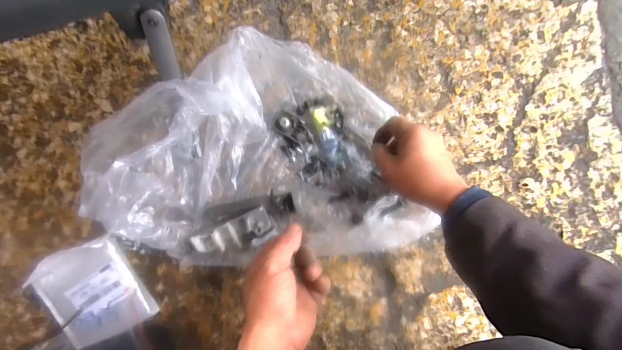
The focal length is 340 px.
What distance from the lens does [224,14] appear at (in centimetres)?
49.2

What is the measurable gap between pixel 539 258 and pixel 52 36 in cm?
66.6

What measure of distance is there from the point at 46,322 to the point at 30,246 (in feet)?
0.36

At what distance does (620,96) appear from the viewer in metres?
0.47

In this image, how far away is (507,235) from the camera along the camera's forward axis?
0.29 meters

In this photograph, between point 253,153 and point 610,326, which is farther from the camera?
point 253,153

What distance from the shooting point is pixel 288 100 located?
47.5 centimetres

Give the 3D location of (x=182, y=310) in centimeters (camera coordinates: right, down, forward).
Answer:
(-18.1, 19.1, 48.0)

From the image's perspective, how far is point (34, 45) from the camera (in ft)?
1.65

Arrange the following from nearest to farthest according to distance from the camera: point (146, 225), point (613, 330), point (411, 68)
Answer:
point (613, 330) → point (146, 225) → point (411, 68)

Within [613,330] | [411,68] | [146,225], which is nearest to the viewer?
[613,330]

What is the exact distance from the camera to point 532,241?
0.930ft

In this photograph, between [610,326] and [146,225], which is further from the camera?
[146,225]

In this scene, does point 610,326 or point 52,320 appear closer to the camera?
point 610,326

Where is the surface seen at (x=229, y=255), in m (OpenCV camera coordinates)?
(-0.111, 0.110, 0.461)

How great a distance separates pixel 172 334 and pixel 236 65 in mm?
379

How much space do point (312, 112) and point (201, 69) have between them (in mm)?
157

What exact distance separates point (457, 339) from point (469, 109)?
0.32 meters

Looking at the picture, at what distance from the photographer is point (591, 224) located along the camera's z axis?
1.544 feet

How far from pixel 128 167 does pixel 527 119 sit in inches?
21.13

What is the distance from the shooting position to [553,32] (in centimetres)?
47.5

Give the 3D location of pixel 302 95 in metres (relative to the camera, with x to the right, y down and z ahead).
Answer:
(-0.012, -0.112, 0.480)

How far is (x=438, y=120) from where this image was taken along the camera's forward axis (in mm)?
478
